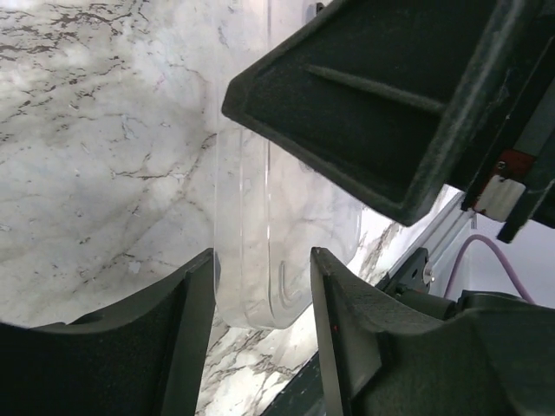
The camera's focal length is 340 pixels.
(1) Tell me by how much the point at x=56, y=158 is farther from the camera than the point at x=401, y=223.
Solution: 65 millimetres
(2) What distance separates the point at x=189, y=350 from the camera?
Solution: 100 millimetres
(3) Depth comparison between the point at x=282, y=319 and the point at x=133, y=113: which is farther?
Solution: the point at x=282, y=319
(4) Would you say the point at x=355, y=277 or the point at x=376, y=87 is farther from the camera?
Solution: the point at x=355, y=277
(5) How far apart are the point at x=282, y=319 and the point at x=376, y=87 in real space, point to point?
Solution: 197 millimetres
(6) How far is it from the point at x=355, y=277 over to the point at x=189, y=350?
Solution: 54 millimetres
